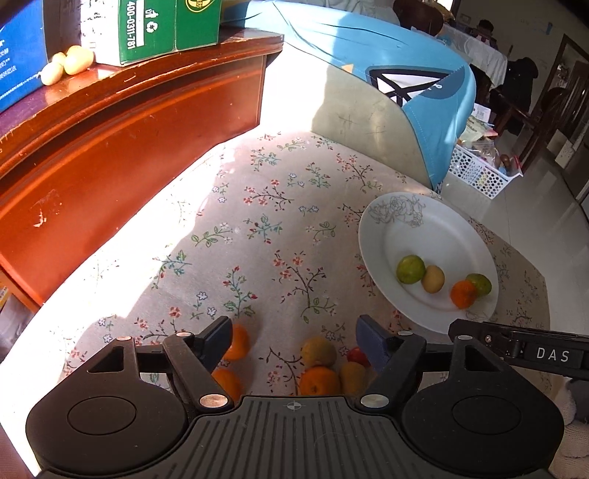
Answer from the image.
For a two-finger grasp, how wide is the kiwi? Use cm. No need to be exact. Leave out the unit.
3
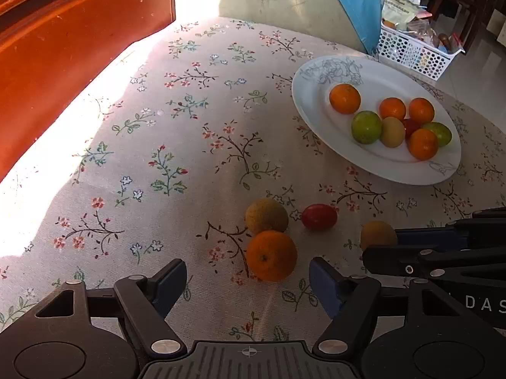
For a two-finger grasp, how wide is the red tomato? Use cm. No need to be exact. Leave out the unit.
2
